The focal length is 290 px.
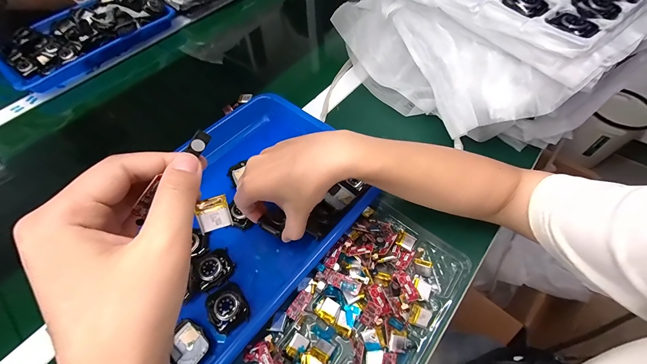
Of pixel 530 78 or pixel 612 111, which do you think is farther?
pixel 612 111

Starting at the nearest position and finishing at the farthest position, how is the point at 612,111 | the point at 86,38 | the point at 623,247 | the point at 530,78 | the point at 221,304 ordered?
the point at 623,247
the point at 221,304
the point at 530,78
the point at 86,38
the point at 612,111

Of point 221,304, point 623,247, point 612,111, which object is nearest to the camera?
point 623,247

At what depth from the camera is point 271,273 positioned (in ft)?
1.041

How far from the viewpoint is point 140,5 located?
604 mm

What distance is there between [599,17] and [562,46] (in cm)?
5.9

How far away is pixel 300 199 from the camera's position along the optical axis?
263 mm

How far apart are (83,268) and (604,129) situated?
126.1 cm

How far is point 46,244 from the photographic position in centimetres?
10.9

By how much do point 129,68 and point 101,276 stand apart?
2.274ft

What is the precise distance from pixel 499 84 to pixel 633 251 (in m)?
0.221

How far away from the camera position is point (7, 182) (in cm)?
99.5

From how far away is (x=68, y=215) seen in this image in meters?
0.119

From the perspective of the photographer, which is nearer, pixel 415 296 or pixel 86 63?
pixel 415 296

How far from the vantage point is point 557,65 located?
0.305 m

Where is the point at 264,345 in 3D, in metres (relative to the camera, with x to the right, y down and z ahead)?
(-0.055, 0.154, 0.273)

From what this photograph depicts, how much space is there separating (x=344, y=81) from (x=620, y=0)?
1.126 ft

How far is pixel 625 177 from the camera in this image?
3.455ft

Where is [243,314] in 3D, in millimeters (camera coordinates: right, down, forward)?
(-81, 134, 291)

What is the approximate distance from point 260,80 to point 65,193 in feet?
6.901

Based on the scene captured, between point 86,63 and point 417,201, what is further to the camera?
point 86,63

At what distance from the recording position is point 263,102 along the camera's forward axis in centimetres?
44.2

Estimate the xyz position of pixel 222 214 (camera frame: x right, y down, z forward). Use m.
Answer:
(-0.061, 0.020, 0.175)
